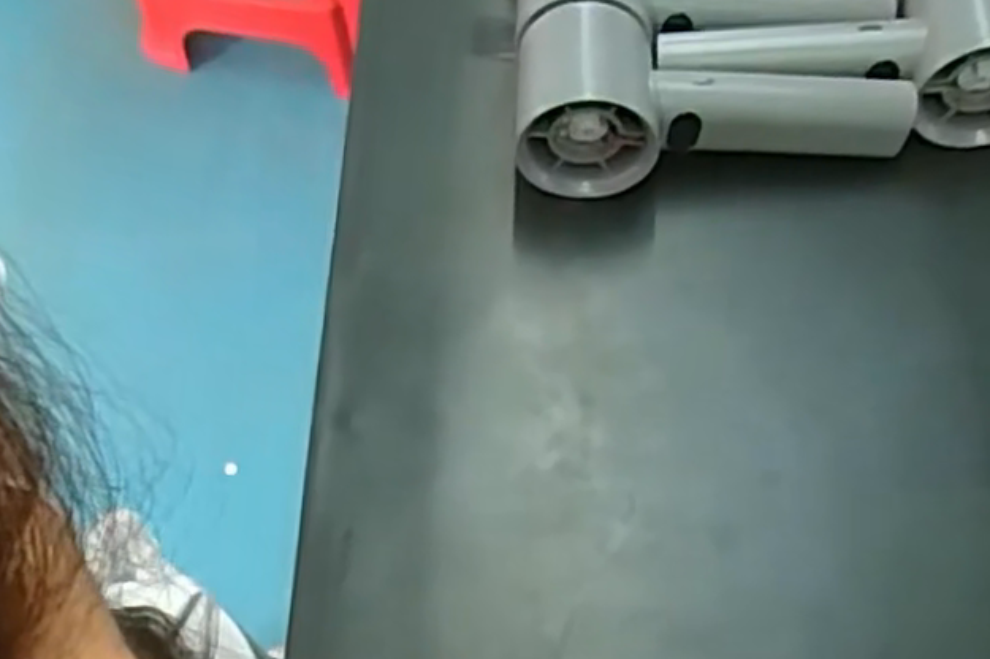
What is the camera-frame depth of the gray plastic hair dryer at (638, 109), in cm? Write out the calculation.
Edge pixels: (517, 99), (916, 99)
True size across the line of sight: about 16.3 cm
Size in the image = 916 - 517 = 399 px
Focal length: about 1040 px
Distance = focal length * true size / size in the image = 1040 * 16.3 / 399 = 42.5 cm
